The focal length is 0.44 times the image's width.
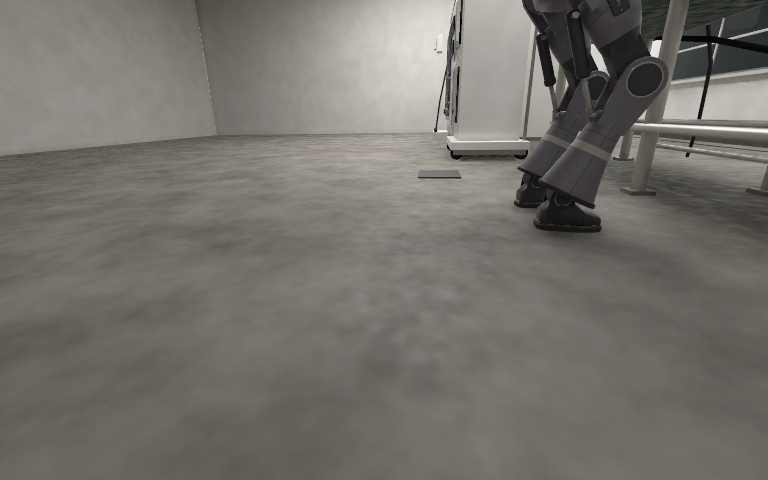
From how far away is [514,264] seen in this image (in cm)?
85.8

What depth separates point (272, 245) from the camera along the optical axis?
1015 millimetres

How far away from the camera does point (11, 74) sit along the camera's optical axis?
3978 millimetres

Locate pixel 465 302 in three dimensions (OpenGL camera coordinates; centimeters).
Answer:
(16.0, -12.2, -68.9)

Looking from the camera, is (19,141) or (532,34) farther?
(19,141)

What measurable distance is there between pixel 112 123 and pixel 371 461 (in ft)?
21.771

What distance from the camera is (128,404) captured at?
45.6 cm

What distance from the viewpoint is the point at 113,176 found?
2.320 meters

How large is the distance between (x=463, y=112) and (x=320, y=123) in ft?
17.316

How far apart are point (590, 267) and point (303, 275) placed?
0.677m

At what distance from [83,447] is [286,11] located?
26.612 ft

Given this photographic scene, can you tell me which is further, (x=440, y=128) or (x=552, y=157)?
(x=440, y=128)

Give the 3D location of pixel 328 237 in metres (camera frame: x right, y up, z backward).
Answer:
(-0.169, 0.008, -1.073)

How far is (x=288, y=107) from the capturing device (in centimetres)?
744.1

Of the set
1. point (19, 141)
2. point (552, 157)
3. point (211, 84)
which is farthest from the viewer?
point (211, 84)

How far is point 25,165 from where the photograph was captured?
2.995 m

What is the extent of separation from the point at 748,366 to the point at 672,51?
138.1cm

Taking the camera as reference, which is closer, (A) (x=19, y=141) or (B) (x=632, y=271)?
(B) (x=632, y=271)

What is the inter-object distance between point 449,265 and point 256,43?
7.916m

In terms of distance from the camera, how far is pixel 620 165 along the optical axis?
239.2 cm

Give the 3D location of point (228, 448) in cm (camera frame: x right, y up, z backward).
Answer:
(-17.4, -23.3, -39.3)

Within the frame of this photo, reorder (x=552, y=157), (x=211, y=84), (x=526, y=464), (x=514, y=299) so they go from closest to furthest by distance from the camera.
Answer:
1. (x=526, y=464)
2. (x=514, y=299)
3. (x=552, y=157)
4. (x=211, y=84)

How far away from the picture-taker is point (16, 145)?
4043 mm
